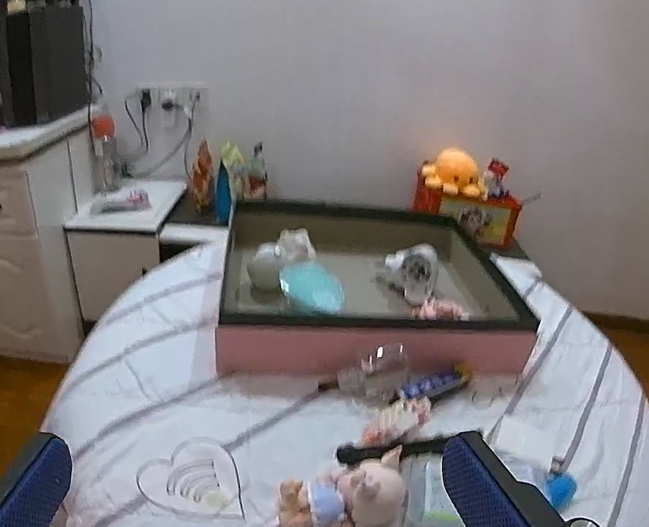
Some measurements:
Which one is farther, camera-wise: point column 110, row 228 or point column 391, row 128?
point column 391, row 128

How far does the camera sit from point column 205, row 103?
about 1.42m

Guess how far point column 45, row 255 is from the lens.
about 1.10m

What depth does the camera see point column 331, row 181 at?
about 1.57m

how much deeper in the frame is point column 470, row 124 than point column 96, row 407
about 1.20m

